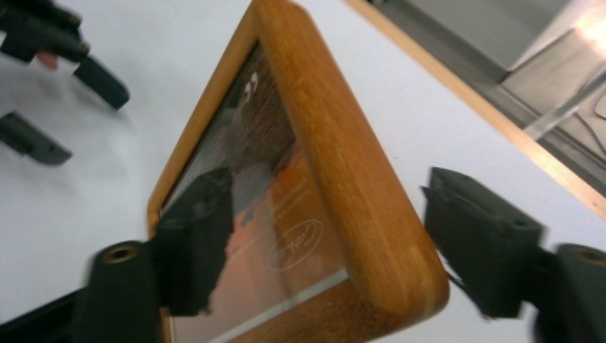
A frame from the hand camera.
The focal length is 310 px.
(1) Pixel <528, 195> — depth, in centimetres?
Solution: 29.5
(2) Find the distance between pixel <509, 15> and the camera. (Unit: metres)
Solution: 1.369
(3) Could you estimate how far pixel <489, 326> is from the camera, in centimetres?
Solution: 22.1
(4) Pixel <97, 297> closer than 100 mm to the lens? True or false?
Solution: True
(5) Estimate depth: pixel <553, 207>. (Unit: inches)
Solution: 11.5
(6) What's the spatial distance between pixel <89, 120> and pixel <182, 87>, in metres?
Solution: 0.083
